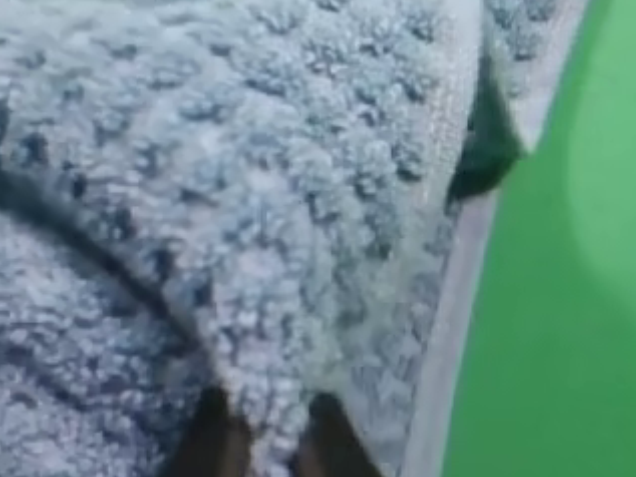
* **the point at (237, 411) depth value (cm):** 11.1
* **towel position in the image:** (129, 147)
